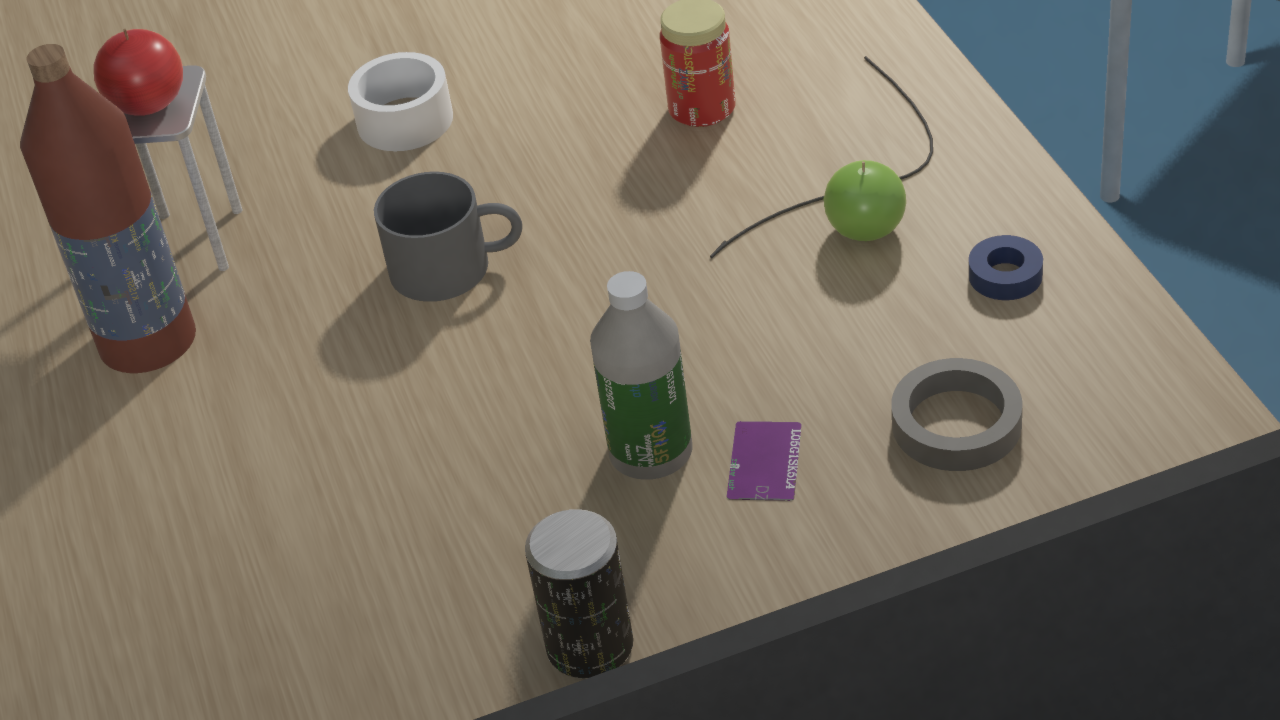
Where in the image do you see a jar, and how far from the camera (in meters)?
(697, 62), 2.014 meters

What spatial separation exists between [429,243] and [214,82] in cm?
44.8

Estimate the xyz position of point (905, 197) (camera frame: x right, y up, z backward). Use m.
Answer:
(0.233, 0.143, -1.909)

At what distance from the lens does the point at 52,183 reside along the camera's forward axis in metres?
1.760

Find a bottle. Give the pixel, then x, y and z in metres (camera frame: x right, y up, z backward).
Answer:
[104,219], at (-0.441, 0.116, -1.787)

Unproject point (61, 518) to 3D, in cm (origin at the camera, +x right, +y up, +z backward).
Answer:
(-47.6, -13.0, -178.7)

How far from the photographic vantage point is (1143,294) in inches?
72.63

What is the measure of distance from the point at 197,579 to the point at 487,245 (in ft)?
1.363

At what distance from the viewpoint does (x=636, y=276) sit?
165.5cm

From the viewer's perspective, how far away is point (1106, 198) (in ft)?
10.326

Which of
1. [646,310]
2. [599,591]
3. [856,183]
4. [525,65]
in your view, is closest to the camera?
[599,591]

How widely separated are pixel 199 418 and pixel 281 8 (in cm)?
60.9

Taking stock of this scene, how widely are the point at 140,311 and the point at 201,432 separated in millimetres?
118

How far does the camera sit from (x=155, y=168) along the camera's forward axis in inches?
83.32

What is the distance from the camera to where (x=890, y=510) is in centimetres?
169.9

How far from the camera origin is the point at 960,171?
6.518 ft

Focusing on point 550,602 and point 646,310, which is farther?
point 646,310

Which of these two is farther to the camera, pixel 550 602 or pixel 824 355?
pixel 824 355

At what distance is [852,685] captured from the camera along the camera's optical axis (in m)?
1.322
